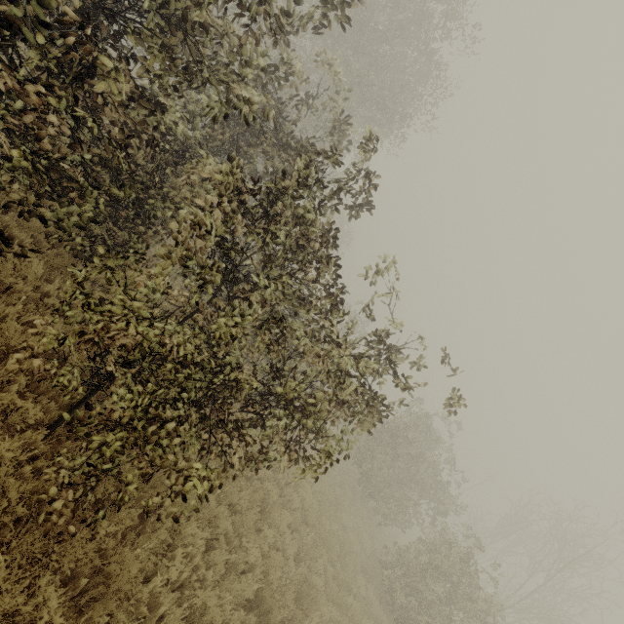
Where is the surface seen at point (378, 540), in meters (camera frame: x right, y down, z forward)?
(3.61, 12.34, 16.84)

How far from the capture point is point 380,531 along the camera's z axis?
60.7 feet

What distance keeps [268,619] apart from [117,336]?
7.28 meters

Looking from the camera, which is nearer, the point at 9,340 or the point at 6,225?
the point at 9,340

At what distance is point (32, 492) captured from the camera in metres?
4.02

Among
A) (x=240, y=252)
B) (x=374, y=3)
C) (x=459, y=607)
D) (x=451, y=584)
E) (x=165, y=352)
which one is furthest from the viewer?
(x=374, y=3)

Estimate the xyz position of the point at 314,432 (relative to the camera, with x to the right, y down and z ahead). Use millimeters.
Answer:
(36, 1758, 4555)

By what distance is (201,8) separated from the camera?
3.57 m

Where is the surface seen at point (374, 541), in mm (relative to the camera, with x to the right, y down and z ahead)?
(3376, 12327, 16750)

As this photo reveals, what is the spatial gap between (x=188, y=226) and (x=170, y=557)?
223 inches

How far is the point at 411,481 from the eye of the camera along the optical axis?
58.1 feet

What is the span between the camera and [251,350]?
206 inches

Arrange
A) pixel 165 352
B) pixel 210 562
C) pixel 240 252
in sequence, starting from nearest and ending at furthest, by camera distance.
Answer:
pixel 240 252 → pixel 165 352 → pixel 210 562

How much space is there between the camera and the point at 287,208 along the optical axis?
3.86m

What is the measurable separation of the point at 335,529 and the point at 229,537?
6.88 meters

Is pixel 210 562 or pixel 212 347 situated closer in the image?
pixel 212 347

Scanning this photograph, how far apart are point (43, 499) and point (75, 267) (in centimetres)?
270

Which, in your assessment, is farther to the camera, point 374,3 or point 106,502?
point 374,3

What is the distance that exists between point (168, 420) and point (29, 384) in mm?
3152

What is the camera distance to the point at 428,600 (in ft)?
38.9

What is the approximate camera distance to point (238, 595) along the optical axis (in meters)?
6.21

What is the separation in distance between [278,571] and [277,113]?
10606 mm

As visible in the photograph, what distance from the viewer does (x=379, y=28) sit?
13188mm
